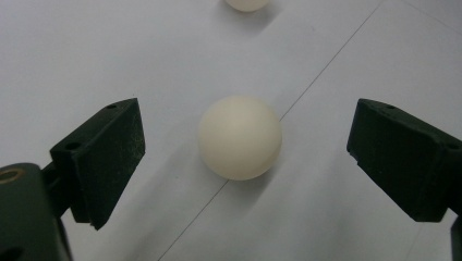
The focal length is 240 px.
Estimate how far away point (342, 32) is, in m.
0.168
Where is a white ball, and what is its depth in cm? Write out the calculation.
Location: (240, 125)
Edges: (198, 138), (281, 138)
Apparent size = 281 - 198 = 83 px
Actual size: about 3.7 cm
Depth = focal length * actual size / apparent size = 240 * 3.7 / 83 = 10.7 cm
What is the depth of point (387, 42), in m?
0.167
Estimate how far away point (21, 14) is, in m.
0.157
